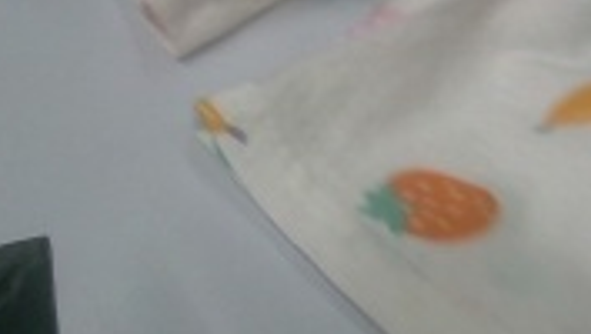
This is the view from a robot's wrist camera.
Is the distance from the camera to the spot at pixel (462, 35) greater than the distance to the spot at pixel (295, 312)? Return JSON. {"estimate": true}
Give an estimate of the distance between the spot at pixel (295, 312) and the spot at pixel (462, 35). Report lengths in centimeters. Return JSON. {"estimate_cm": 9.7}
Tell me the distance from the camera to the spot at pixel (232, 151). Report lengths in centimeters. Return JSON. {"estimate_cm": 18.2}
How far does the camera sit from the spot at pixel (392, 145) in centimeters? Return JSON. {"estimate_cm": 18.2}
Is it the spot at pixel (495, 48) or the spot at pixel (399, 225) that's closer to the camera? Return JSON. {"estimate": "spot at pixel (399, 225)"}
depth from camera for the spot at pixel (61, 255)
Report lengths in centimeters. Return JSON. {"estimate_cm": 16.6}
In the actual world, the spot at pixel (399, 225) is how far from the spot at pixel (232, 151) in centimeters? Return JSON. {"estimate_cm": 4.6}
